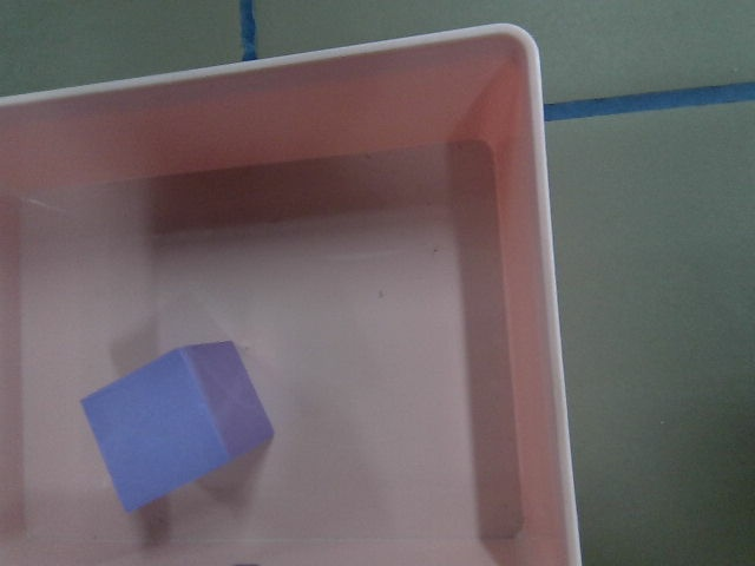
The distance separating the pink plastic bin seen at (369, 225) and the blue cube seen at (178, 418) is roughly 145 mm.
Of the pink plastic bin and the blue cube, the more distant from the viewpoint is the pink plastic bin.
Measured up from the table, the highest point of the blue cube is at 64 mm.
